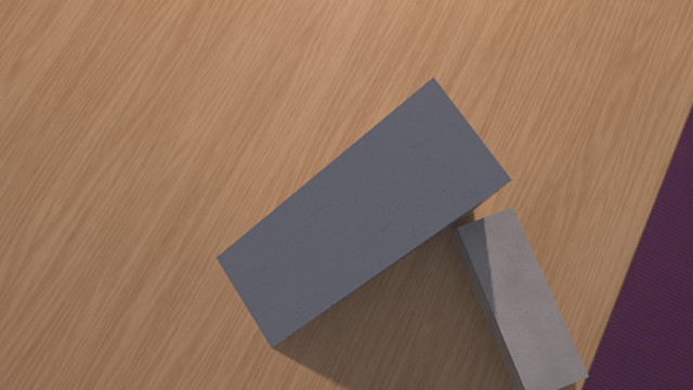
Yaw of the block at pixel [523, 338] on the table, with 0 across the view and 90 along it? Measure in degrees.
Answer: 70
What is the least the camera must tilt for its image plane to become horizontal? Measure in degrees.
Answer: 12
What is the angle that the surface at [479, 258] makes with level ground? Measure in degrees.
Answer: 0
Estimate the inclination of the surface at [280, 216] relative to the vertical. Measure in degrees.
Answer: 63
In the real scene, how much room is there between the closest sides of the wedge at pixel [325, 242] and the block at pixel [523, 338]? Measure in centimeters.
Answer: 0.4
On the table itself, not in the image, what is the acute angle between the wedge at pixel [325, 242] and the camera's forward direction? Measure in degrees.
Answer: 57
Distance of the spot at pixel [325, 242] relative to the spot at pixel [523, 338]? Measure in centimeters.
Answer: 15.3
